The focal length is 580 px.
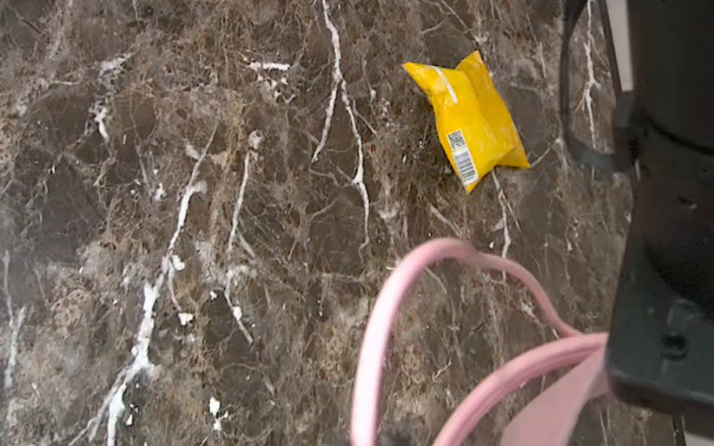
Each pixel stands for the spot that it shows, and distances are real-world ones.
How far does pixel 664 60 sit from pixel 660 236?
0.05 meters

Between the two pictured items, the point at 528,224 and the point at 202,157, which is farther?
the point at 528,224

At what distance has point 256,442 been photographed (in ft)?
1.50

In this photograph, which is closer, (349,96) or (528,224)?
(349,96)

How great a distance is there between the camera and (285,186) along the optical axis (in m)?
0.51

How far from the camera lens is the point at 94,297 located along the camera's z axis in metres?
0.43

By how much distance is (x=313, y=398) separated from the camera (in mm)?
482

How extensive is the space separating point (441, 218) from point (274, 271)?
7.00 inches

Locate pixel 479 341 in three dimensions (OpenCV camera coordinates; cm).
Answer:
(11.4, 9.9, 56.1)

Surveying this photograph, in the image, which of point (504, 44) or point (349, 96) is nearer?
point (349, 96)

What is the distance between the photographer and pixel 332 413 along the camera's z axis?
486 millimetres

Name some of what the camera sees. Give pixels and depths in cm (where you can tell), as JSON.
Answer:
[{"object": "thin pink cable", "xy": [375, 345]}, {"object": "yellow snack packet", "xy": [471, 115], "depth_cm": 54.6}]

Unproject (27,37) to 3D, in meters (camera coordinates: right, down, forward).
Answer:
(-0.258, -0.137, 0.447)

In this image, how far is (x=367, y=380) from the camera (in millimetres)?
93

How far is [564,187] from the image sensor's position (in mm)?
658

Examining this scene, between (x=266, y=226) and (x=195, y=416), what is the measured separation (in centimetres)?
14.3

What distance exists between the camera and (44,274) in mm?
419

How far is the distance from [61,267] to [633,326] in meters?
0.38
